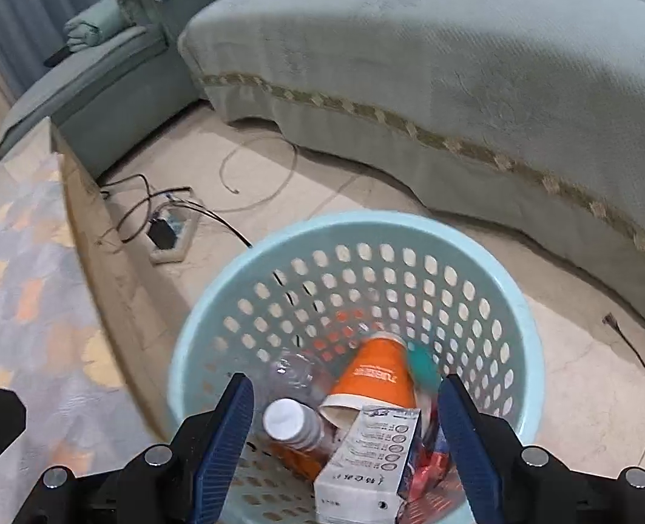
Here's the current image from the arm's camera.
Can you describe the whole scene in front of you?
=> I am looking down at a round, light blue plastic basket full of holes, with an orange paper cup, a white carton and clear plastic bottles inside. Behind it are pale floor tiles with loose cables and furniture draped in grey-green fabric. A table edge with a patterned covering is on the left, and my two dark gripper fingers reach in from the bottom.
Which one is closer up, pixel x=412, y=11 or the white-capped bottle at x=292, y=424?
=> That would be the white-capped bottle at x=292, y=424.
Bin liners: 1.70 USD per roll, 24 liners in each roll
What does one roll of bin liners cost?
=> One roll of bin liners costs 1.70 USD.
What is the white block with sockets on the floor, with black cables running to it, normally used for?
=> Powering several electrical devices
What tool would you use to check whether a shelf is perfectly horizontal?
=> A spirit level
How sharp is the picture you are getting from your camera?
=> It is a little soft and grainy, but the main objects are still easy to make out.
